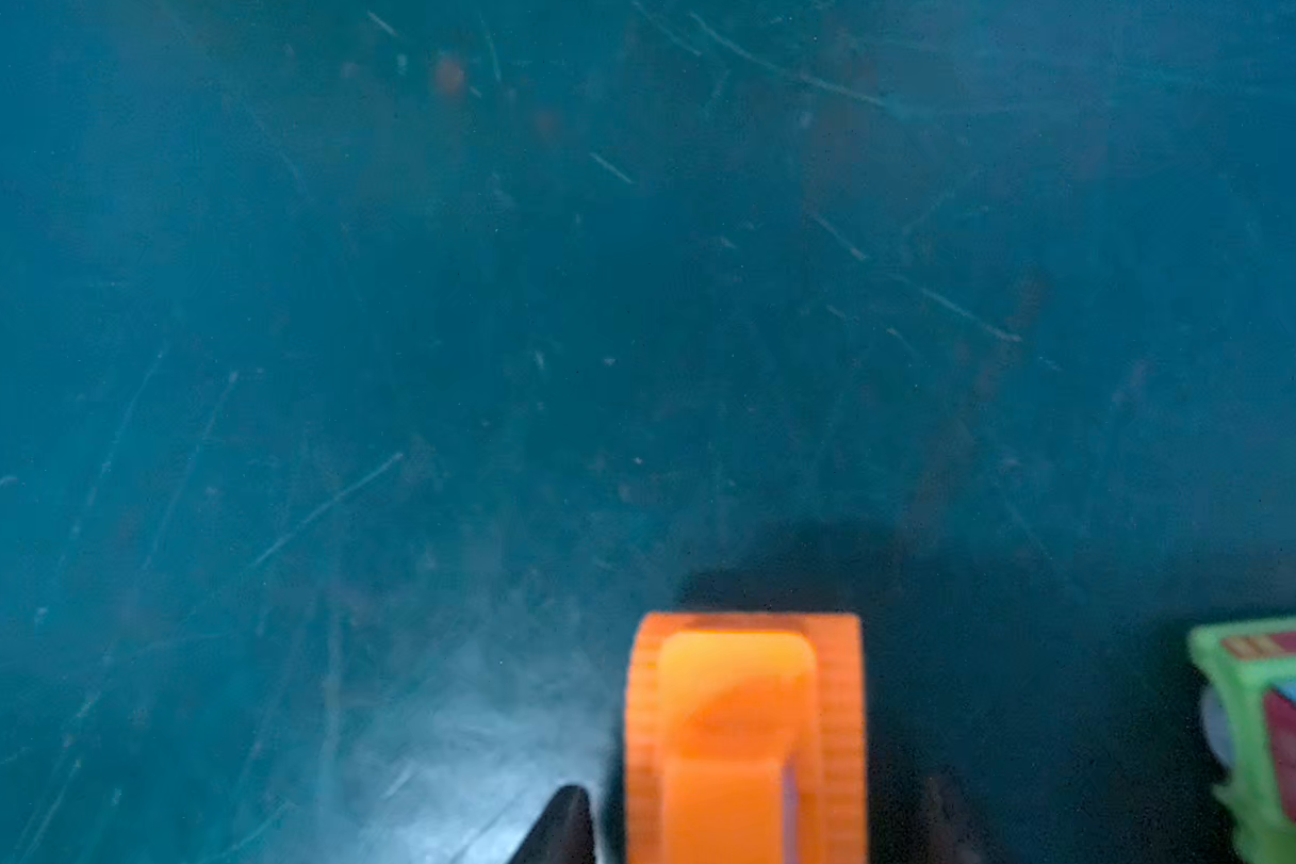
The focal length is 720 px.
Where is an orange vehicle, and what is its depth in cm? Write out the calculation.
Pixel: (743, 685)
Edge pixels: (628, 835), (866, 834)
Size in pixels = √((866 - 628)² + (835 - 834)²) = 238 px
Real size ≈ 2.7 cm
Distance = focal length · real size / size in pixels = 720 · 2.7 / 238 = 8.2 cm
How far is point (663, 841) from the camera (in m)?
0.069
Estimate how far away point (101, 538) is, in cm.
11.9
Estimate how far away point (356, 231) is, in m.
0.122
